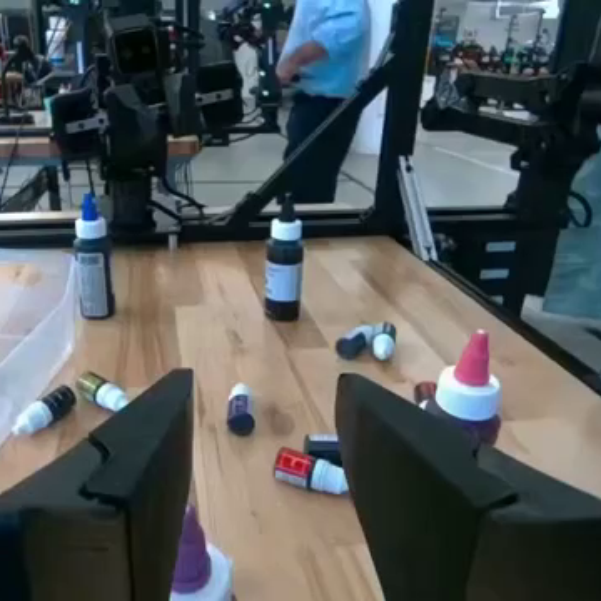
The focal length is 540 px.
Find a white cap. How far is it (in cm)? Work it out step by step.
Pixel: (468, 403)
Edge pixels: (438, 388), (499, 403)
Apparent span = √((499 - 438)² + (403 - 388)²) = 63 px
Physical span ≈ 2.9 cm
Distance = focal length · physical span / apparent span = 540 · 2.9 / 63 = 24.9 cm
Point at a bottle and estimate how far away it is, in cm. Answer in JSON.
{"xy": [90, 226], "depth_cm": 50.0}
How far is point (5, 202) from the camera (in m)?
2.16
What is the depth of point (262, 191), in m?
0.78
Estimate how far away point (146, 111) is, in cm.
53.9
